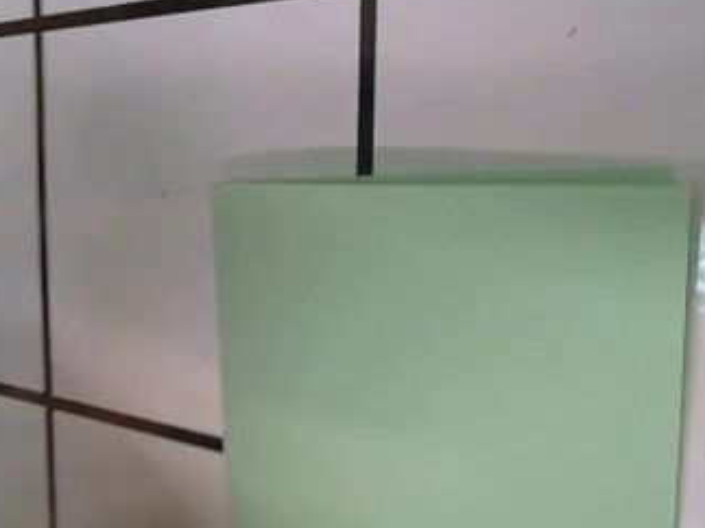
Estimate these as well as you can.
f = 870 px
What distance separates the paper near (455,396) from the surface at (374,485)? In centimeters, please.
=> 2.8
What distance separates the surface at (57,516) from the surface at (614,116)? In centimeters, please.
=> 17.9
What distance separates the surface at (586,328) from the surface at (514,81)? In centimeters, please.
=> 4.5
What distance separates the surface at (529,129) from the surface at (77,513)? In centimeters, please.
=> 15.8
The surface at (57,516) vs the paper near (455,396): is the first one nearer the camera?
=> no
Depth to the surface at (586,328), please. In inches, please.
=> 5.9
